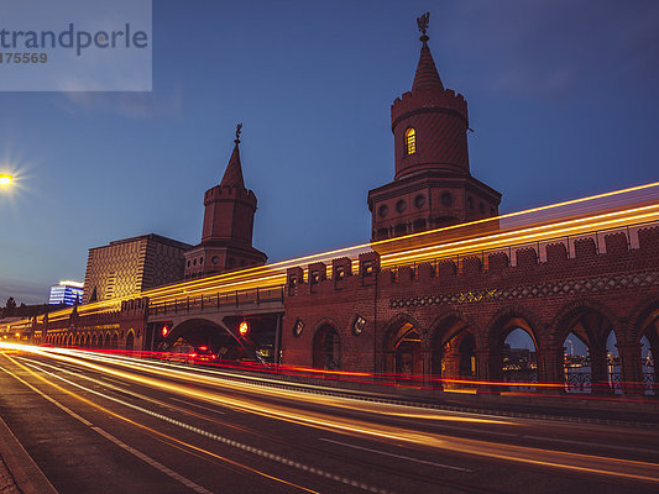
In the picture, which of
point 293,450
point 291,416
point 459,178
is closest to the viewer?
point 293,450

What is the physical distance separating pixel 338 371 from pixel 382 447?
1909 cm

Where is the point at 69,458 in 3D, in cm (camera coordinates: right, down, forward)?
(-461, 377, 752)

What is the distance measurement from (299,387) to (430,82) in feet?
107

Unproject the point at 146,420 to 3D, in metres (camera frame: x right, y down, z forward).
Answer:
(-4.90, 4.65, 11.30)

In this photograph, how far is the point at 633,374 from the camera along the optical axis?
16.9 meters

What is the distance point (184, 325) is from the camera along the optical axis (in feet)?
148

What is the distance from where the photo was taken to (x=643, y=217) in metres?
20.4

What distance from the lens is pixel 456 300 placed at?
22934 mm

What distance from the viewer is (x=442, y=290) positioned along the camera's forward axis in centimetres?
2360

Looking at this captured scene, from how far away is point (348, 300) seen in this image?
27967mm

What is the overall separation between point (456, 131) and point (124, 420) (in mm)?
36740

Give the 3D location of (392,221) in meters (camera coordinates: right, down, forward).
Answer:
(5.79, -2.32, 38.28)

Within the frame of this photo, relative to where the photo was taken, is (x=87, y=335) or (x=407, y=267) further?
(x=87, y=335)

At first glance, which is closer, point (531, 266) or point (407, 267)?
point (531, 266)

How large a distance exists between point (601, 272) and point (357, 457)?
15.8 meters

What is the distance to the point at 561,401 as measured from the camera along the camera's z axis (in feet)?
56.9

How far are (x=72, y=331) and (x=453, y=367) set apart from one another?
7100 centimetres

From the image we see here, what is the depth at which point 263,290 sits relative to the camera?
3503 cm

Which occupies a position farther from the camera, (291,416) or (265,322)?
(265,322)

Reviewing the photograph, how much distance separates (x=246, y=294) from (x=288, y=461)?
1160 inches

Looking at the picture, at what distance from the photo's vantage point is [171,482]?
6.25 meters

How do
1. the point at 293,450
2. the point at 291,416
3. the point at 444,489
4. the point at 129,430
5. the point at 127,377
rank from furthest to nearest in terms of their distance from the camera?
the point at 127,377 > the point at 291,416 > the point at 129,430 > the point at 293,450 > the point at 444,489
